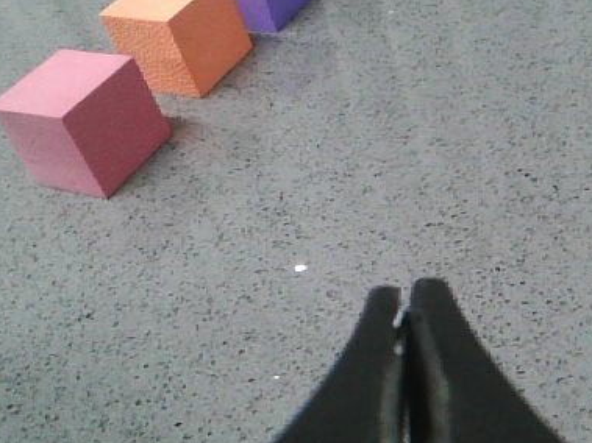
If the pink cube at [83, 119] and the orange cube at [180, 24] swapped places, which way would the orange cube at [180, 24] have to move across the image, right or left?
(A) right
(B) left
B
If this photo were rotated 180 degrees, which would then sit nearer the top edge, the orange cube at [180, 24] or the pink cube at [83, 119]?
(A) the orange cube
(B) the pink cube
B
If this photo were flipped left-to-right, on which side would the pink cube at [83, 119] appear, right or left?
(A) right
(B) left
A
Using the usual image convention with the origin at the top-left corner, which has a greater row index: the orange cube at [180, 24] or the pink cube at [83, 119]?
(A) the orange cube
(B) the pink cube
B
